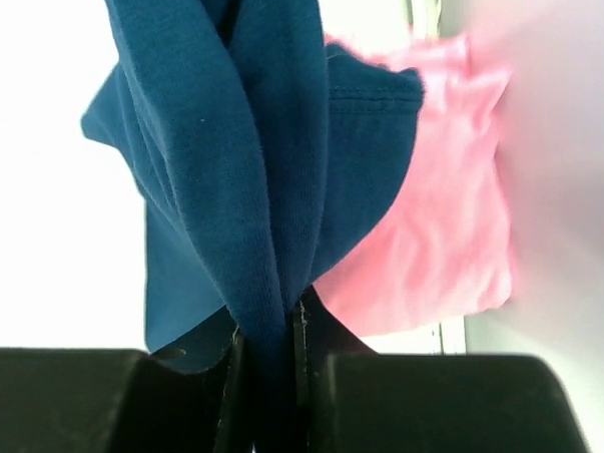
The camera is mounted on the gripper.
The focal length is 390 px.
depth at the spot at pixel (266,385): 0.09m
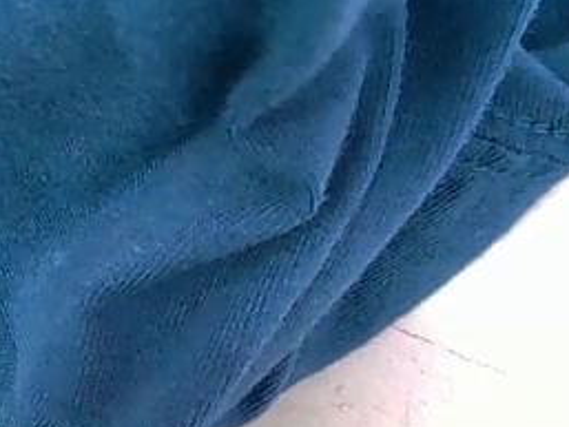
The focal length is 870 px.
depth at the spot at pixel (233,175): 0.09m
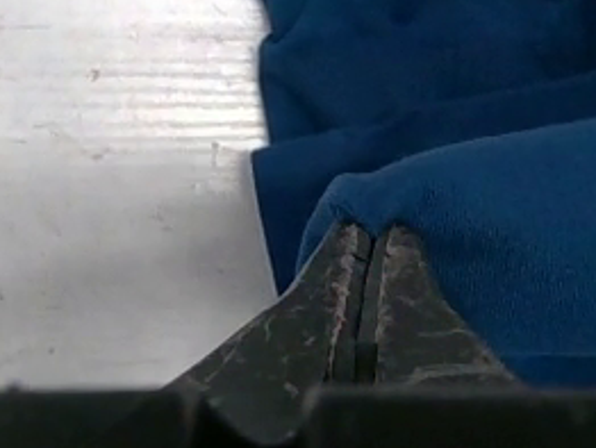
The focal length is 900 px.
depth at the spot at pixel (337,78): 0.24m
